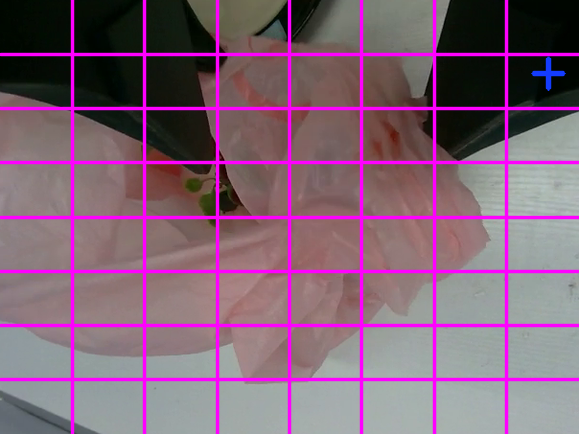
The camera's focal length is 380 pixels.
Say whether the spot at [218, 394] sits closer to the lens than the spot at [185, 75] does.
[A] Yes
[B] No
B
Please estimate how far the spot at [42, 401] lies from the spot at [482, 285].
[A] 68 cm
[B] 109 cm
A
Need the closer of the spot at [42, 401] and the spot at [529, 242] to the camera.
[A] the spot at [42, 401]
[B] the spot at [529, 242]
B
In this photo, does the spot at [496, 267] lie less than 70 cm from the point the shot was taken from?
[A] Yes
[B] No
A
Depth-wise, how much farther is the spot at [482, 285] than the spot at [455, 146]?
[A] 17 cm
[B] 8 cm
A
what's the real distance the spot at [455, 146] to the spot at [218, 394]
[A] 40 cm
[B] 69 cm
A
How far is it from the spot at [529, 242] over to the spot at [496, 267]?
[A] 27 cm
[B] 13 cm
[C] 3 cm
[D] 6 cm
C
